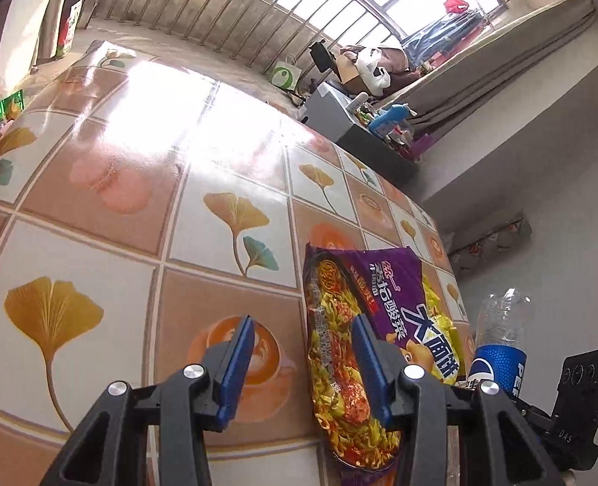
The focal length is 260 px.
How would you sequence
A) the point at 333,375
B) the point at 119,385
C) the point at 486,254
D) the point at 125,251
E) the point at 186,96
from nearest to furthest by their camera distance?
the point at 119,385 < the point at 125,251 < the point at 333,375 < the point at 186,96 < the point at 486,254

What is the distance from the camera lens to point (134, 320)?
11.1 centimetres

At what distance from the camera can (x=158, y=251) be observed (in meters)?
0.14

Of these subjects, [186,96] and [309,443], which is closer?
[309,443]

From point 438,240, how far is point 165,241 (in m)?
0.52

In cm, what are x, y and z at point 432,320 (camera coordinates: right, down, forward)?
(14.7, 8.3, 25.4)

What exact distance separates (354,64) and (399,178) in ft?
2.53

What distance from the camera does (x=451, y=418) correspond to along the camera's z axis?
57 mm

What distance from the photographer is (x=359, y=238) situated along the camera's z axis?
0.29 metres

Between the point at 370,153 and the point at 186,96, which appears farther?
the point at 370,153

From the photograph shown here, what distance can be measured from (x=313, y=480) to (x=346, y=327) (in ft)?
0.36

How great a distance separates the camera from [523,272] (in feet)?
3.94

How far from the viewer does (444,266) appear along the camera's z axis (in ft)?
1.46

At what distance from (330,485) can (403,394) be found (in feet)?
0.39

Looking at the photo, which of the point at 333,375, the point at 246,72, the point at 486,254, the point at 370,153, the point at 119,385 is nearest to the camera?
the point at 119,385

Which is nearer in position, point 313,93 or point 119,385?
point 119,385

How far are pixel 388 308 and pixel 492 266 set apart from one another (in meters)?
1.65

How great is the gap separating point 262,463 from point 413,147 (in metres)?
1.35

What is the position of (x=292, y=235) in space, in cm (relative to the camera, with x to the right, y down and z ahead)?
(-0.6, -0.6, 22.3)

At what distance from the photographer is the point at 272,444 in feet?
0.38

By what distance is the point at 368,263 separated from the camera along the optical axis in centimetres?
23.5

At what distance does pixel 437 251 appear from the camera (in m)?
0.46

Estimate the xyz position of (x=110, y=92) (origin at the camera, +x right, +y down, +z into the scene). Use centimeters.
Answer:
(-17.8, -14.7, 17.2)
